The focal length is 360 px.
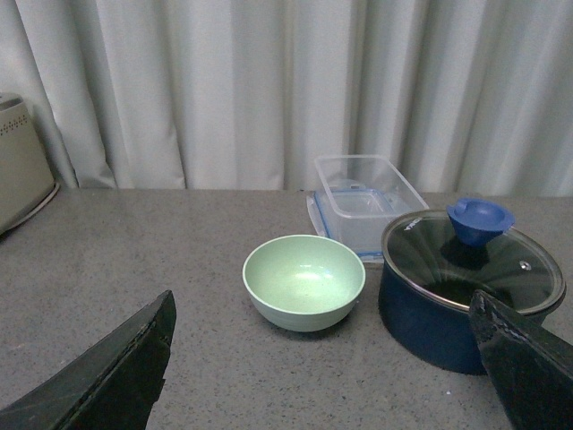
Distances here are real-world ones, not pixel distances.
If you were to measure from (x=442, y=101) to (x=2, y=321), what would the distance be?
72.2cm

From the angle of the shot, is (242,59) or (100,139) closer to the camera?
(242,59)

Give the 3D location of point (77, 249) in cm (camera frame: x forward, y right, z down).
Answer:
(53.7, -31.8, 4.6)

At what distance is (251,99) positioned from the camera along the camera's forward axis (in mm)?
613

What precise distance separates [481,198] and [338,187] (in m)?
0.283

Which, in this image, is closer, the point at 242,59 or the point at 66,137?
the point at 242,59

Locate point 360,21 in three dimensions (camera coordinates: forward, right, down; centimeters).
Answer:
(56.1, 11.6, -31.5)

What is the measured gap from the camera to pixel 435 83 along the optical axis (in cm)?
61.9

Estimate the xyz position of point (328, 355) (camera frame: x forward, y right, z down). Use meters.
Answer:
(0.373, 0.043, 0.142)

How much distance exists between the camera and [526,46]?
0.581 meters

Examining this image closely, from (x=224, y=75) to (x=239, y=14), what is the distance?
0.095 metres

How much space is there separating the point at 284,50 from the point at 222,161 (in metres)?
0.228

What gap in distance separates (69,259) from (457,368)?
52.3cm

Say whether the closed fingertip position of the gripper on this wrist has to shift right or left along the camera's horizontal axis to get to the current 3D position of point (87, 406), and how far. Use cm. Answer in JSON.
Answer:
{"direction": "left", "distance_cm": 4.4}

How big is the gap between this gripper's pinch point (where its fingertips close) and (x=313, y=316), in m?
0.259

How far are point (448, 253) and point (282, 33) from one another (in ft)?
1.410

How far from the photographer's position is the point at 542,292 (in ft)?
1.047

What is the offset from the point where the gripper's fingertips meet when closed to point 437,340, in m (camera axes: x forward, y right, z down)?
(0.241, 0.137, 0.095)

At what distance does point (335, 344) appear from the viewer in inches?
15.13

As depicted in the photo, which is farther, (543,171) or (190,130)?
(543,171)

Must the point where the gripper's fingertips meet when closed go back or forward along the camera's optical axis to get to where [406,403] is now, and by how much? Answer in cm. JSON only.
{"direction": "forward", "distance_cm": 22.6}

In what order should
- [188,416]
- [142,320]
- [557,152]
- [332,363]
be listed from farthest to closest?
[557,152] → [332,363] → [188,416] → [142,320]

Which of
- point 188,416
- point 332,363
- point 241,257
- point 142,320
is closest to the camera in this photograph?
point 142,320

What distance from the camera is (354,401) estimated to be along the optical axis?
1.076 ft

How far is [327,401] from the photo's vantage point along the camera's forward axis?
328 millimetres

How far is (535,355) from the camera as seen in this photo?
0.076m

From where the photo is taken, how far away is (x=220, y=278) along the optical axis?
480 millimetres
